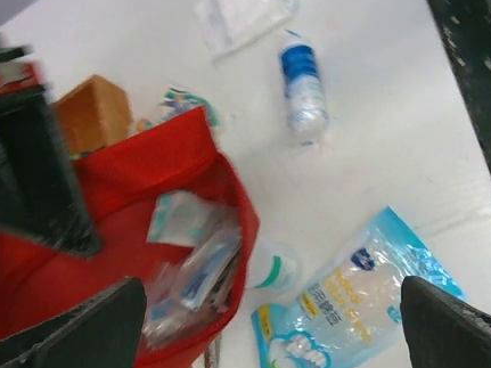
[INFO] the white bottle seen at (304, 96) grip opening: 1.3 inches
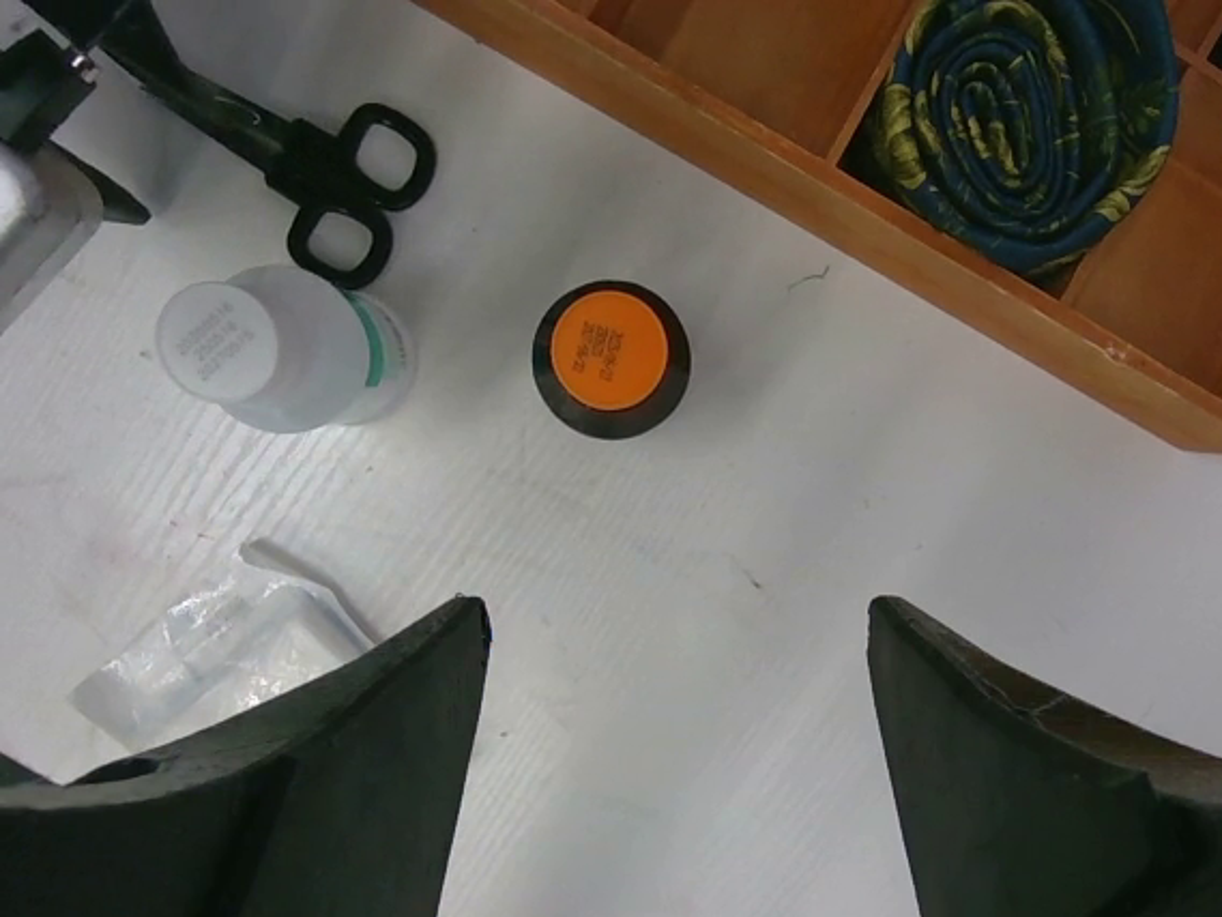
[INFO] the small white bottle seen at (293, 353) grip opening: 1.7 inches
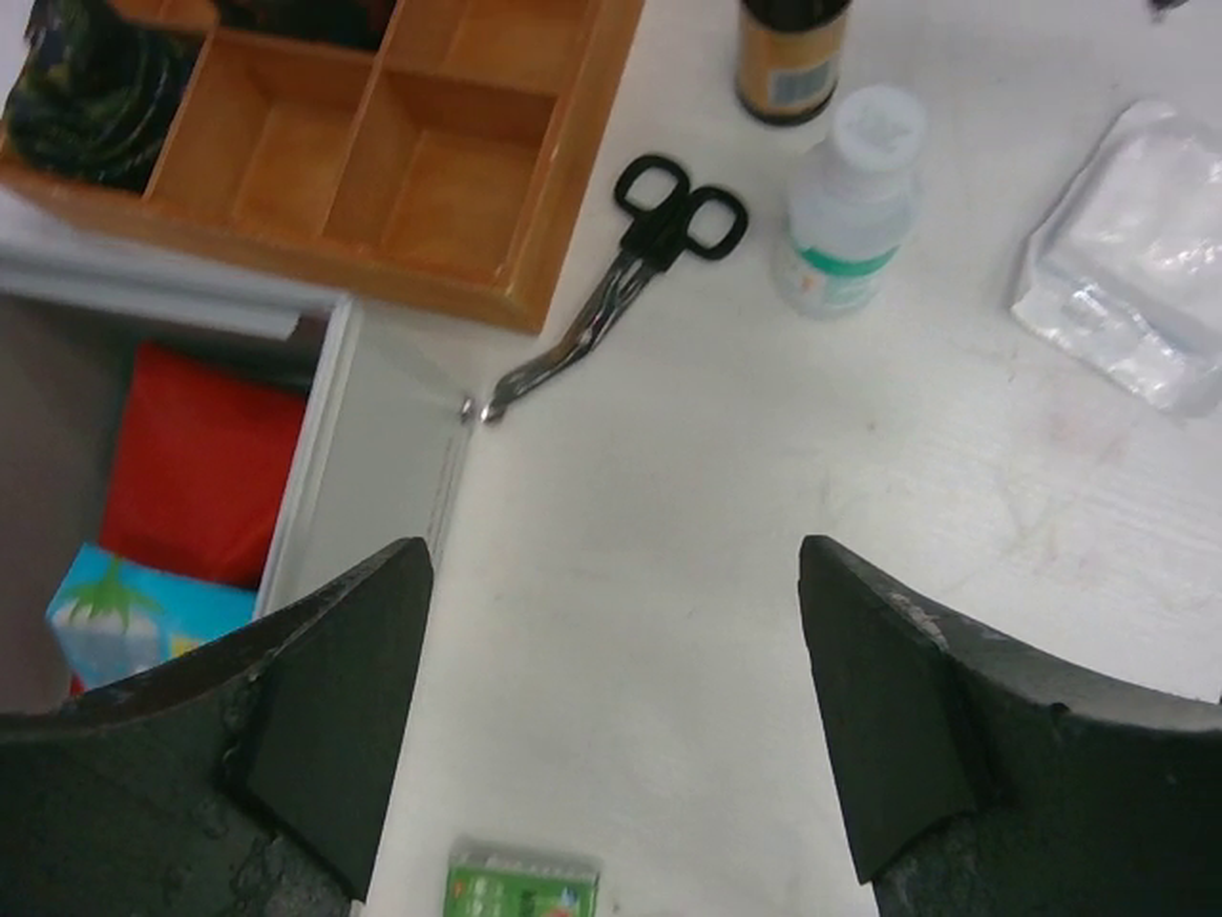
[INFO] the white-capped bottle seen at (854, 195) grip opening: 1.7 inches
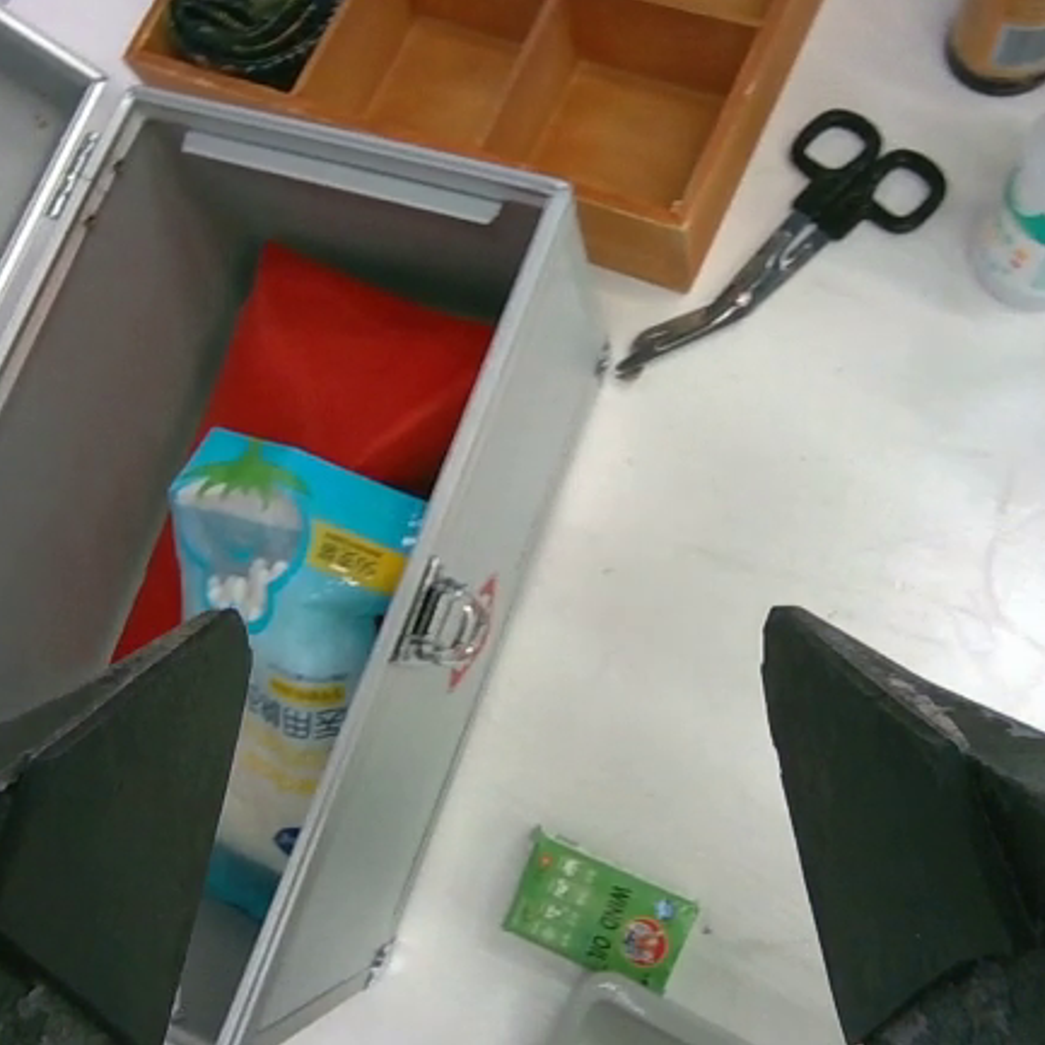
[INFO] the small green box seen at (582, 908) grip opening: 1.3 inches
